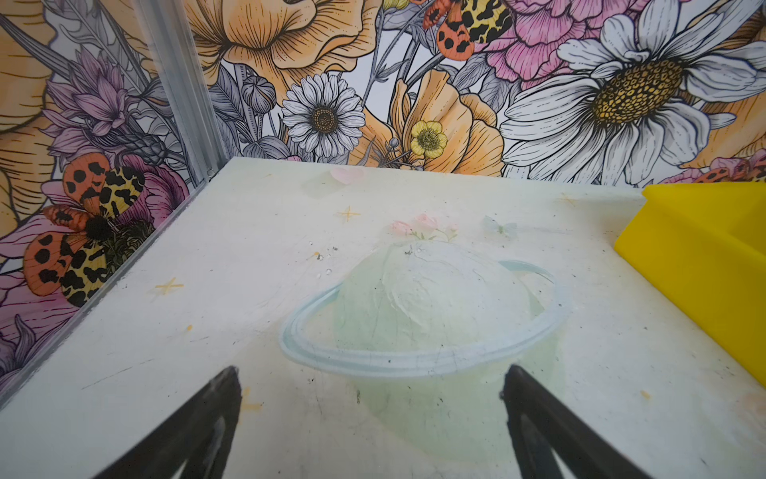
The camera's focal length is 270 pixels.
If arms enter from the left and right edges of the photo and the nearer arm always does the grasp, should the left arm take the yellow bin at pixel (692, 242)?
No.
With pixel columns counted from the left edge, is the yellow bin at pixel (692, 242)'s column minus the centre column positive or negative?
Positive.
